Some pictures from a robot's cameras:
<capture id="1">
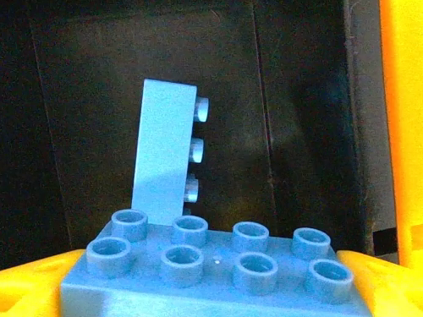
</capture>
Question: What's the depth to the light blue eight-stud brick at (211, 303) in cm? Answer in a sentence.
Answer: The depth of the light blue eight-stud brick at (211, 303) is 6.9 cm.

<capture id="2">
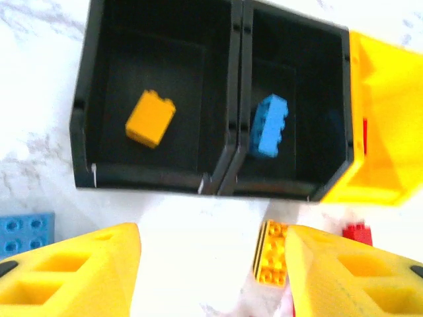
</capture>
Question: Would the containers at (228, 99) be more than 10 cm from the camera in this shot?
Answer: yes

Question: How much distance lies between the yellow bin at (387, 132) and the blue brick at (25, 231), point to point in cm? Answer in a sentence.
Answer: The segment joining the yellow bin at (387, 132) and the blue brick at (25, 231) has a length of 40.5 cm.

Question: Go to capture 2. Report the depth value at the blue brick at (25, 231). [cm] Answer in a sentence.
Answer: The depth of the blue brick at (25, 231) is 20.3 cm.

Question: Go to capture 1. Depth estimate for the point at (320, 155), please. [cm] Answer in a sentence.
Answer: The estimated depth of the point at (320, 155) from the camera is 10.6 cm.

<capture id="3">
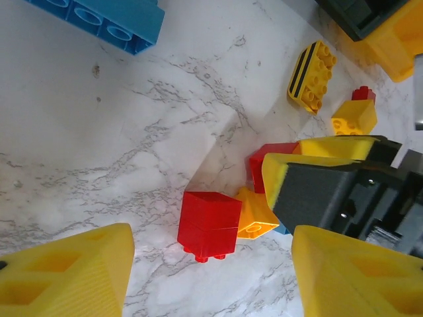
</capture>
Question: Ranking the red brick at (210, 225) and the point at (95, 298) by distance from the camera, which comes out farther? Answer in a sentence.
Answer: Of the pair the red brick at (210, 225) and the point at (95, 298), the one farther out is the red brick at (210, 225).

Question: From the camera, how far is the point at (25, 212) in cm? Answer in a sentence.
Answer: Looking through the camera, the point at (25, 212) is about 13.6 cm away.

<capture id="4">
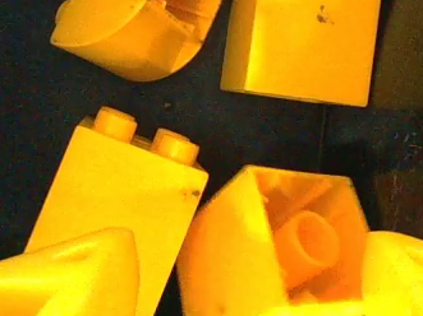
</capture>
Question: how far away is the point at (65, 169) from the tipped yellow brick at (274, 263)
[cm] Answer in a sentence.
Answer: In the real scene, the tipped yellow brick at (274, 263) and the point at (65, 169) are separated by 4.9 cm, point to point.

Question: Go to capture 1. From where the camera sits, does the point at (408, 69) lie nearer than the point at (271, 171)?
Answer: yes

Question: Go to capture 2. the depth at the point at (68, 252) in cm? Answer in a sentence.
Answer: The z-distance from the camera to the point at (68, 252) is 7.1 cm.

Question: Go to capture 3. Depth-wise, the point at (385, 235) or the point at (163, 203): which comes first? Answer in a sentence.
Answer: Checking the point at (385, 235) against the point at (163, 203), the one with less depth is the point at (385, 235).

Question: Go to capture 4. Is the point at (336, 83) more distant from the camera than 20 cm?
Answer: no

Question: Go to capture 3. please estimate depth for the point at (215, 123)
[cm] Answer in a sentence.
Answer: The camera sees the point at (215, 123) at a depth of 20.3 cm.

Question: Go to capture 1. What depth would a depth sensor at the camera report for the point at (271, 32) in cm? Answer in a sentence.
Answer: The distance between the lens and the point at (271, 32) is 13.6 cm.

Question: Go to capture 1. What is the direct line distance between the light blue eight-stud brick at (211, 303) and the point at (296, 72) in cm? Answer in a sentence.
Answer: The segment joining the light blue eight-stud brick at (211, 303) and the point at (296, 72) has a length of 8.2 cm.

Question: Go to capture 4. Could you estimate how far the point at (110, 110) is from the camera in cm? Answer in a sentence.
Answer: The point at (110, 110) lies at roughly 11.8 cm from the camera.

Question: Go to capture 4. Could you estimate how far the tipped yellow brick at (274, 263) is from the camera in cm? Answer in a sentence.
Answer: The estimated depth of the tipped yellow brick at (274, 263) from the camera is 10.4 cm.

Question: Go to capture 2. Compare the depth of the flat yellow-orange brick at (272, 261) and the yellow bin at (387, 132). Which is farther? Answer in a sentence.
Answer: For the flat yellow-orange brick at (272, 261) versus the yellow bin at (387, 132), the deeper object is the yellow bin.

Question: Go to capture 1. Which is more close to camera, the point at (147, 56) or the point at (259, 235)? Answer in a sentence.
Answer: In the comparison between the point at (147, 56) and the point at (259, 235), the closer to the camera is the point at (259, 235).

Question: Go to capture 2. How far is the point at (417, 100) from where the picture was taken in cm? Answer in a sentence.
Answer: Along the camera's viewing axis, the point at (417, 100) is 29.9 cm out.

